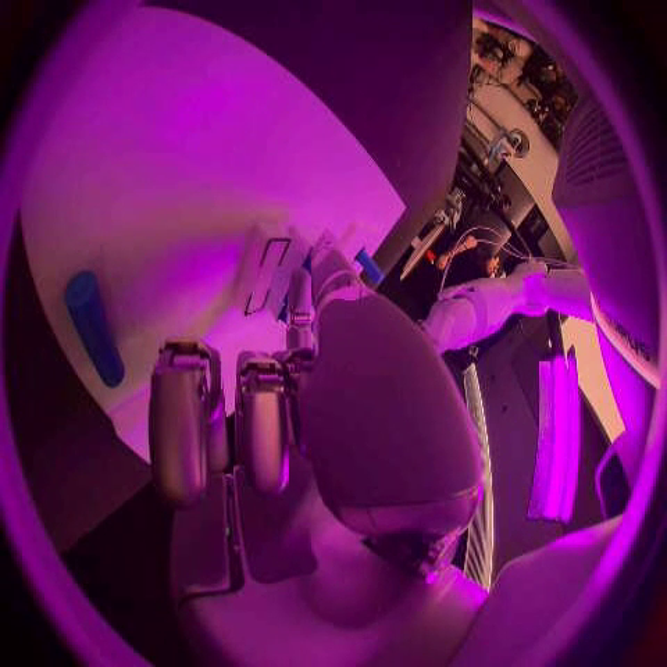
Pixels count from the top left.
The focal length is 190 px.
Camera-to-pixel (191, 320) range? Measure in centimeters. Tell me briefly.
The depth is 10.6 cm.

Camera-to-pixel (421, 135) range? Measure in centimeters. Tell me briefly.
The depth is 15.3 cm.

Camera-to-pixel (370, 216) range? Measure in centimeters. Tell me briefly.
The depth is 20.8 cm.

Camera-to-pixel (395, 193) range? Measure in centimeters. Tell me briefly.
The depth is 21.6 cm.

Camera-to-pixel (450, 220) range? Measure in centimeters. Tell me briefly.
The depth is 118.2 cm.

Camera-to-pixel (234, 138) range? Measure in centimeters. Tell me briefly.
The depth is 5.6 cm.

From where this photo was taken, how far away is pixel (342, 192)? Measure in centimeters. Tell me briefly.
About 13.9 cm.

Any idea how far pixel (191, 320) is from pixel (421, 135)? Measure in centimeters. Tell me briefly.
Estimated: 26.7 cm.

